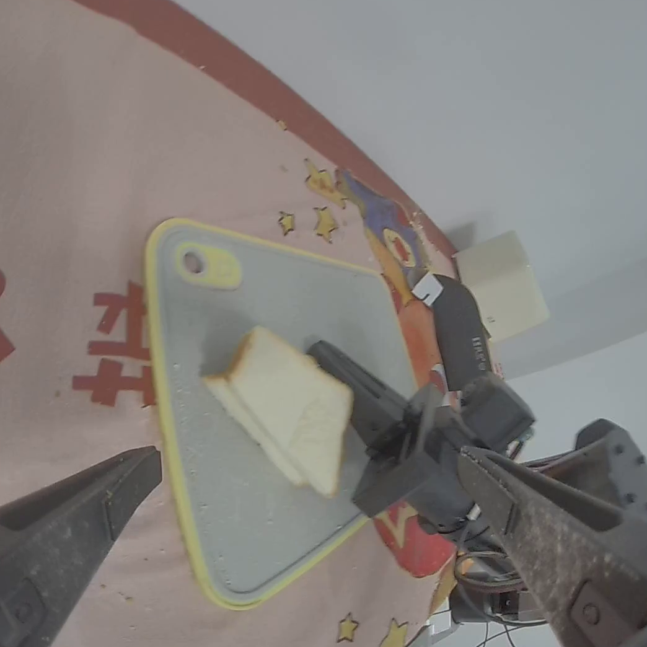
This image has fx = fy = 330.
How wide does the hand have to open to take the bread located at x=283, y=414? -> roughly 5.1 cm
